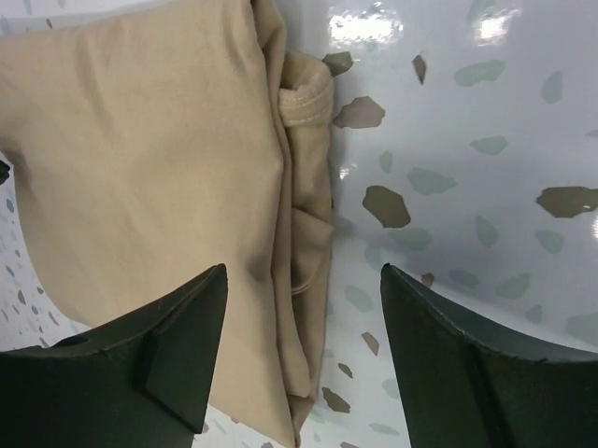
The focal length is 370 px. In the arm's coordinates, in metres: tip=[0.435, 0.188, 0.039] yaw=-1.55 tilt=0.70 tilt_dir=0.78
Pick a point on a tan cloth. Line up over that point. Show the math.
Tan cloth: at (161, 167)
Spot straight below the gripper: (323, 256)
Offset right in the picture ~ -0.078 m
Offset up in the picture ~ 0.035 m
Picture right, in the arm's axes = (cos(yaw), sin(yaw)) = (cos(-1.55), sin(-1.55)) = (0.021, -1.000)
Picture up, in the arm's axes = (-sin(yaw), cos(yaw)) = (1.000, 0.021)
Move = offset right * picture right + offset up * picture up = -0.078 * (0.021, -1.000) + 0.035 * (1.000, 0.021) = (0.033, 0.079) m
Goal = tip + move = (0.435, 0.188) + (0.033, 0.079) = (0.468, 0.267) m
Length of the move = sqrt(0.033**2 + 0.079**2) = 0.086 m
Lined up before the move (within 0.02 m)? 0.086 >= 0.02, so no
